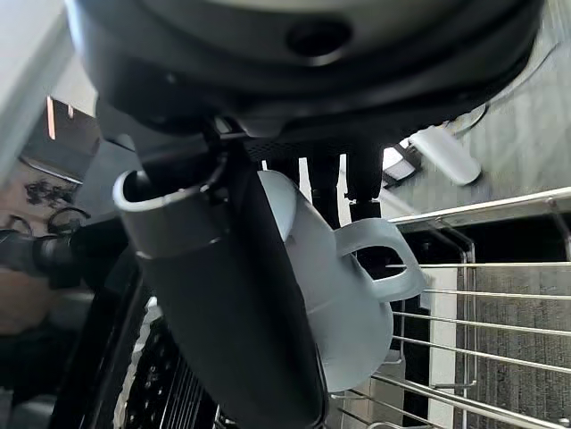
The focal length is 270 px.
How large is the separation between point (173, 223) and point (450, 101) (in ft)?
0.216

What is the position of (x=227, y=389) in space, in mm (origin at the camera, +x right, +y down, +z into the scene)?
(-17, 50, 83)

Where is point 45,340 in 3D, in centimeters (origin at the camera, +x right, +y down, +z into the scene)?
(-16.5, 8.1, 18.6)

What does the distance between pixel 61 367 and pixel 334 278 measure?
20.8 centimetres

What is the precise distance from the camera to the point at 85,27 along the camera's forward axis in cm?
4.4

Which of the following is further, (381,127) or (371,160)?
(371,160)

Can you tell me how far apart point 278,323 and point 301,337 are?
0.041 ft

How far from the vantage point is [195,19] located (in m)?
0.042

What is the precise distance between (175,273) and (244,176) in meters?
0.030

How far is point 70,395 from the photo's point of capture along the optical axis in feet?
0.623

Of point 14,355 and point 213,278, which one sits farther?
point 14,355

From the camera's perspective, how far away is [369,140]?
0.303 ft

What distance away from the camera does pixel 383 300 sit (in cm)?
13.3

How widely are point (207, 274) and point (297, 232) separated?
43 mm

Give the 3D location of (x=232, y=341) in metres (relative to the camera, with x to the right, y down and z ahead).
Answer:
(-0.015, 0.033, 0.076)

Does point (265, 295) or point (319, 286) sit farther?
point (319, 286)

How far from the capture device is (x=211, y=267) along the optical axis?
67 millimetres

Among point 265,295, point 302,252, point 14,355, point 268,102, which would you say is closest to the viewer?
point 268,102

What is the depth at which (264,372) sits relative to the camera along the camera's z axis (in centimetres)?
8.2

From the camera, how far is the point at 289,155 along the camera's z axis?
9.1 centimetres

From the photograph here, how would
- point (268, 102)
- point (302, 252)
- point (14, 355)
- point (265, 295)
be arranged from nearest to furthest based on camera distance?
point (268, 102)
point (265, 295)
point (302, 252)
point (14, 355)

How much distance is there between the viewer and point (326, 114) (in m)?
0.056

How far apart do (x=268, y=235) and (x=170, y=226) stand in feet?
0.083
